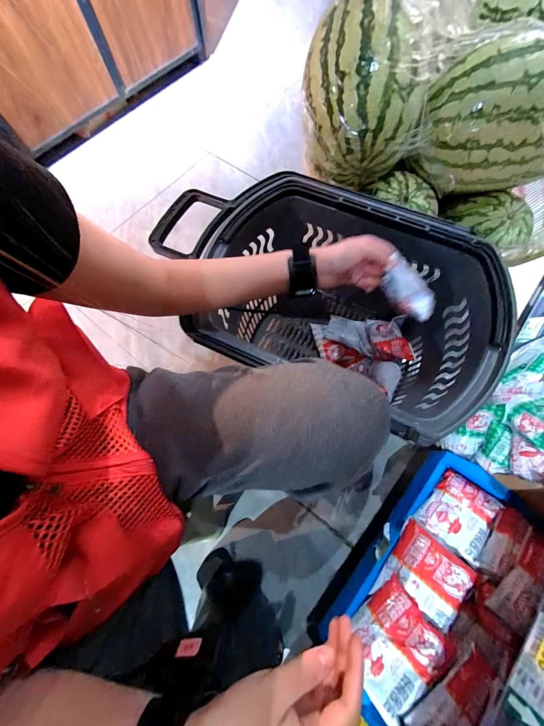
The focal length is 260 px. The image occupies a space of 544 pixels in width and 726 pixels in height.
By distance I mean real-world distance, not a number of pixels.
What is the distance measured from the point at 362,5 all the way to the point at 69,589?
87.2cm

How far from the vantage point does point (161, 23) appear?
1019mm

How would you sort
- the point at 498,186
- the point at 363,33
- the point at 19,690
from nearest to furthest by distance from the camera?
the point at 19,690
the point at 363,33
the point at 498,186

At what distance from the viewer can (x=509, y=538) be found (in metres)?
0.42

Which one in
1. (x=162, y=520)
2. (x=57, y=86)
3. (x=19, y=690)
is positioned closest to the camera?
(x=19, y=690)

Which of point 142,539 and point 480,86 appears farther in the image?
point 480,86

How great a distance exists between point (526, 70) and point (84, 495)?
0.88m

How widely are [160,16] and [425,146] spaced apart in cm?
125.5

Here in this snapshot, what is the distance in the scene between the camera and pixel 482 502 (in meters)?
0.46

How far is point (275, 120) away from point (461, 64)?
2.998ft

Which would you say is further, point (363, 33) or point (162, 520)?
point (363, 33)

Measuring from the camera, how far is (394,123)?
18.19 inches

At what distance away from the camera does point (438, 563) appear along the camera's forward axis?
0.42 m

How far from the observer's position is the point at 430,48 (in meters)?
0.43

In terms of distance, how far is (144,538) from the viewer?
30.6cm

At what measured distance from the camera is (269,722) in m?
0.17

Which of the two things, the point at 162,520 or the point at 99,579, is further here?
the point at 162,520

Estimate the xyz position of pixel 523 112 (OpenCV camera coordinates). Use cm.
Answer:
(42.6, -42.4, 44.7)

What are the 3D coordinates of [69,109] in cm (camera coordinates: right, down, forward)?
(-73.8, -91.9, 95.9)

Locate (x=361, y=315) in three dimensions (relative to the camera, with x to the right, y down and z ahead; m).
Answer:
(0.242, -0.129, 0.713)

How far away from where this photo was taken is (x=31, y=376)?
189 mm

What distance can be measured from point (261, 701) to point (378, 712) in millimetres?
340

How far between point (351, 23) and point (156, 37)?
1.09 metres
